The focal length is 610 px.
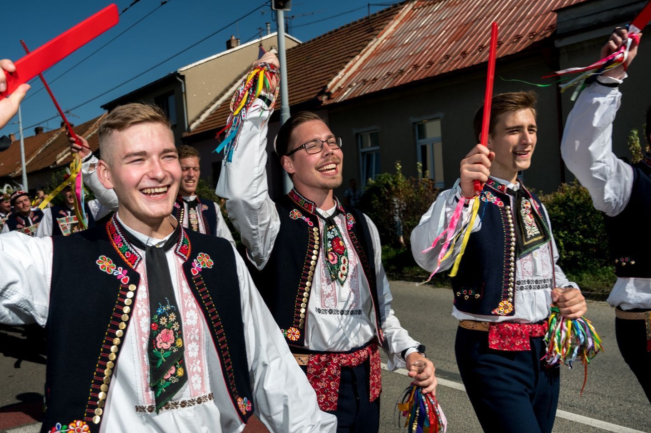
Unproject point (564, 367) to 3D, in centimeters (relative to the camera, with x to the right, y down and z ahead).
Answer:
(231, 148, 605)

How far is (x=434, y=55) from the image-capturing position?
16514 mm

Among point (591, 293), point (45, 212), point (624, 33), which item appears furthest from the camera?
point (591, 293)

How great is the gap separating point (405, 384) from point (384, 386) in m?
0.20

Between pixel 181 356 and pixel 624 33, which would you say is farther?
pixel 624 33

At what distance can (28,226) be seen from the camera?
28.0 ft

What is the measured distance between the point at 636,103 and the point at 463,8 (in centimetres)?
731

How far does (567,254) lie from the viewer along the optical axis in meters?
10.3

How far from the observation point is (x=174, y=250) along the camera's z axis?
1964mm

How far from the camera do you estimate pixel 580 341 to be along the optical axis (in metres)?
2.90

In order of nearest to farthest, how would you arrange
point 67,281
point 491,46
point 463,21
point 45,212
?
point 67,281, point 491,46, point 45,212, point 463,21

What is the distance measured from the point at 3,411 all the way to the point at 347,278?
4.35 m

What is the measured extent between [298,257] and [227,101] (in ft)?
83.2

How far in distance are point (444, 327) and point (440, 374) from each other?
202 centimetres

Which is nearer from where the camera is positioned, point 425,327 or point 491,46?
point 491,46

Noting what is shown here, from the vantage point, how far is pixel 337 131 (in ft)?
61.7

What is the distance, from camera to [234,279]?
6.62ft

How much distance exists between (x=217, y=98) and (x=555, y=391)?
25923mm

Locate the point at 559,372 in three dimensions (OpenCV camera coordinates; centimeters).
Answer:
(111, 74, 295)

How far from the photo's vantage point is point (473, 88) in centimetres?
1506

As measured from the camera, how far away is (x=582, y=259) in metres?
10.3

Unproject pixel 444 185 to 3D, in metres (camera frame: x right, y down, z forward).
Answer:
(3.06, -0.79, 16.03)

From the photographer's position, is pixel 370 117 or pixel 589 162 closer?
pixel 589 162
